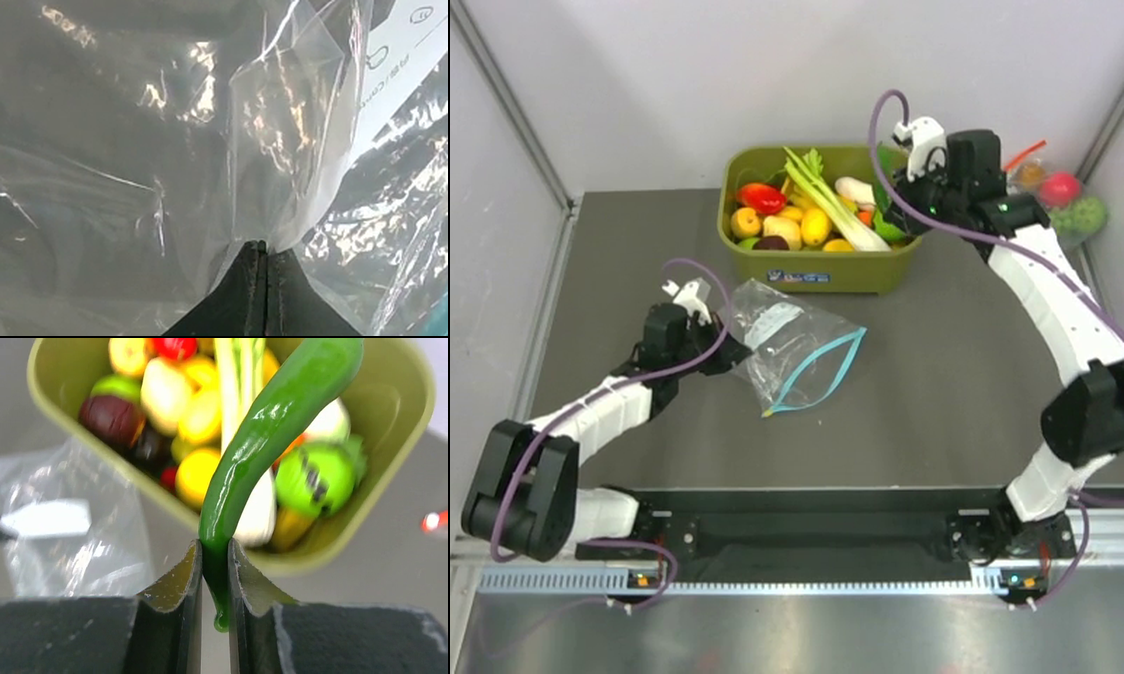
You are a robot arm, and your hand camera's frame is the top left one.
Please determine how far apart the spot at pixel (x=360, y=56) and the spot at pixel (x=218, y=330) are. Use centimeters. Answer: about 11.9 centimeters
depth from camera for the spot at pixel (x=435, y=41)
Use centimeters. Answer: about 18.5 centimeters
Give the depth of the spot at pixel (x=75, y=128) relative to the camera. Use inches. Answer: about 7.5 inches
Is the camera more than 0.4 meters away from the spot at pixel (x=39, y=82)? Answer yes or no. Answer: no
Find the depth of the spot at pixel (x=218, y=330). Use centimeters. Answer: about 8.8 centimeters
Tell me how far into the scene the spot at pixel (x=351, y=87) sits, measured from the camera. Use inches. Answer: about 6.9 inches
